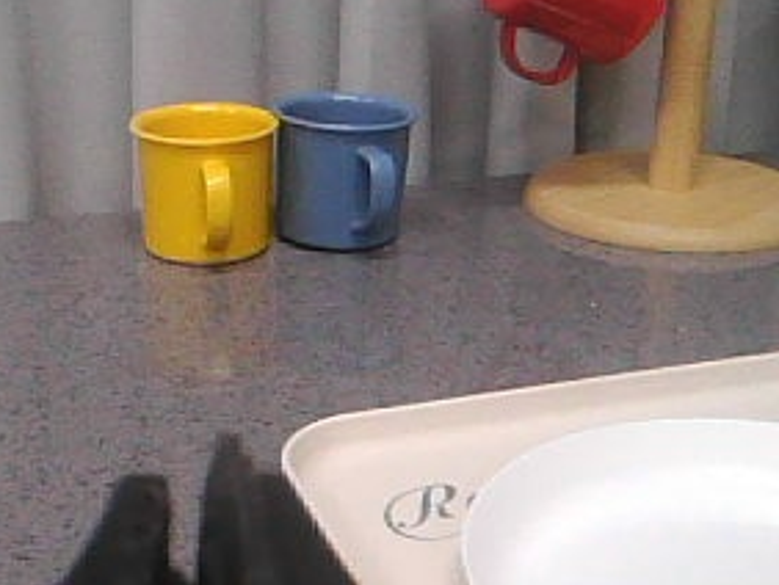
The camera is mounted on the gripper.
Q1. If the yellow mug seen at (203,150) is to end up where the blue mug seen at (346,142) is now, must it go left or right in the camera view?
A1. Right.

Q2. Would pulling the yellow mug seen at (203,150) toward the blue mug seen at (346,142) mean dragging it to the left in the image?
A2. No.

